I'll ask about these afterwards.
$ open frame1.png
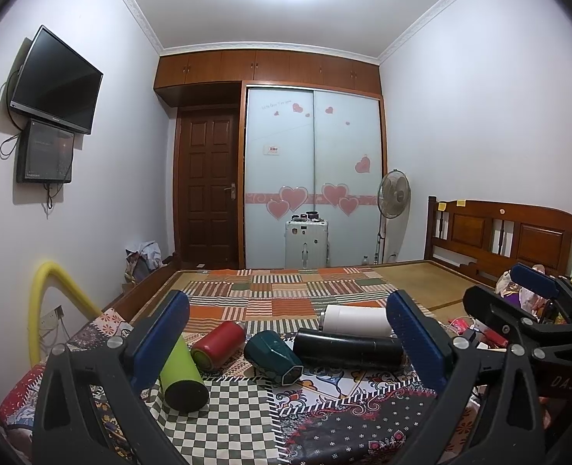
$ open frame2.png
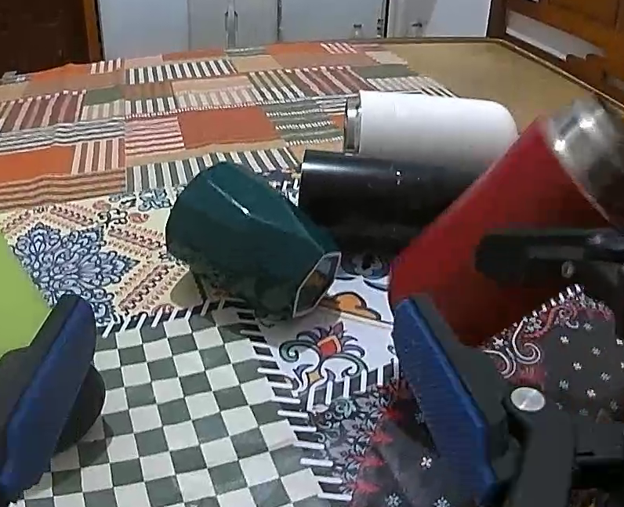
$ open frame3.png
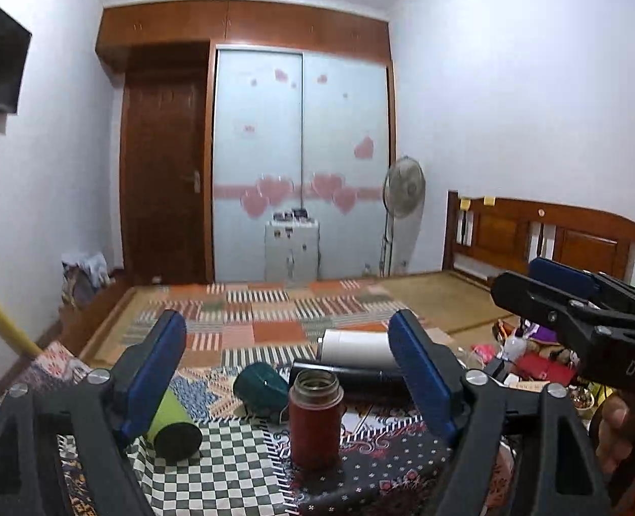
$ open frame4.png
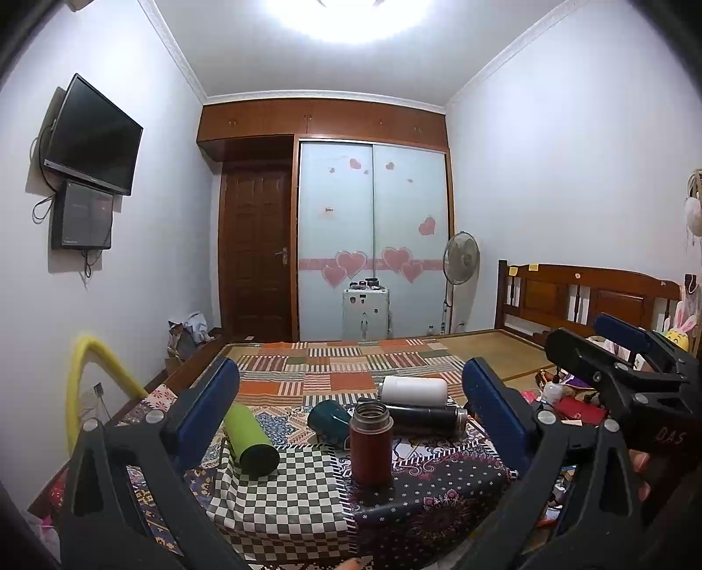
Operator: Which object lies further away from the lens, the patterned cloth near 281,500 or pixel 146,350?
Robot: Pixel 146,350
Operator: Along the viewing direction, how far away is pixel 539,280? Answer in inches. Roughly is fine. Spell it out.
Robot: Fifty-four inches
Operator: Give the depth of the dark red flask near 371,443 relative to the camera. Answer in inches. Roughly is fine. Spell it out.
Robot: Twelve inches
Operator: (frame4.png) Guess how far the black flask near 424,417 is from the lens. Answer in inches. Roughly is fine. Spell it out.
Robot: Sixteen inches
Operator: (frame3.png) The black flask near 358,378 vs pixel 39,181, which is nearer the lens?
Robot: The black flask near 358,378
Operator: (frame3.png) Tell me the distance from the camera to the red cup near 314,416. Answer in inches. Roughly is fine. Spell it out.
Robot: Twelve inches
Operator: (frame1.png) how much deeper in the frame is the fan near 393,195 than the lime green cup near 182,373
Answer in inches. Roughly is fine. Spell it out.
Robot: Sixty-three inches
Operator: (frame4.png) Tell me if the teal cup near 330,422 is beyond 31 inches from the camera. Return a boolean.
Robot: False
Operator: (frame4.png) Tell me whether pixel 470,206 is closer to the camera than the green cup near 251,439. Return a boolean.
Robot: False
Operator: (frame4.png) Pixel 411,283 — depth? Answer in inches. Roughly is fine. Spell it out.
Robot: Ninety-nine inches
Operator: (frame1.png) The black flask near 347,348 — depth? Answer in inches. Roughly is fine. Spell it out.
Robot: Fourteen inches
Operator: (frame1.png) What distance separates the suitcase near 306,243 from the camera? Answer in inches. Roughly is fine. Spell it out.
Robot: Seventy-eight inches
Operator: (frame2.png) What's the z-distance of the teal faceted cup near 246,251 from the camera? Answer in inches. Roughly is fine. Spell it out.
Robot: Ten inches
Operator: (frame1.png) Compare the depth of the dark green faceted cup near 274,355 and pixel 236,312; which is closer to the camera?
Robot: The dark green faceted cup near 274,355
